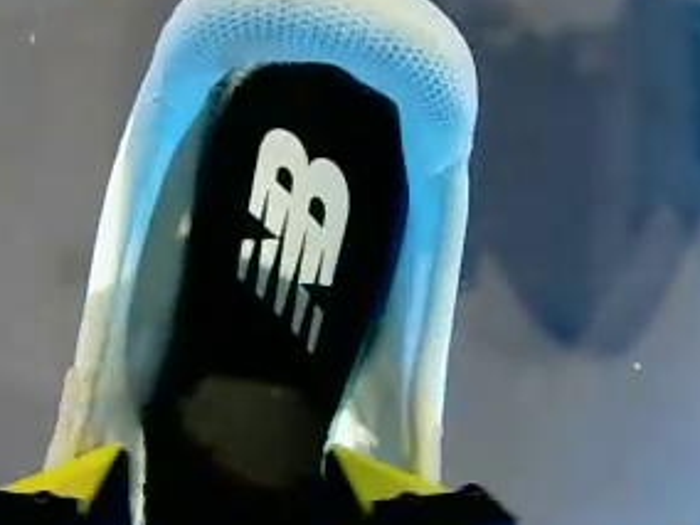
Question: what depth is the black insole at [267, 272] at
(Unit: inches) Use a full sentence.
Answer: The black insole at [267, 272] sits 5.6 in from the camera.

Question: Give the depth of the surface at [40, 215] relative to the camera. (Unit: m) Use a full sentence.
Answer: The surface at [40, 215] is at a depth of 0.162 m.

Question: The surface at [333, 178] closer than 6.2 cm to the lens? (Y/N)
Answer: N

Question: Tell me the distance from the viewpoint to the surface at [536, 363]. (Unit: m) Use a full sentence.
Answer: The surface at [536, 363] lies at roughly 0.218 m from the camera.

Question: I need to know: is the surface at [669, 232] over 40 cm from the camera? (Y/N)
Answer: N

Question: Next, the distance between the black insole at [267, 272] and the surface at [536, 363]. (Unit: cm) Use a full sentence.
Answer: The direct distance between the black insole at [267, 272] and the surface at [536, 363] works out to 13.7 cm.

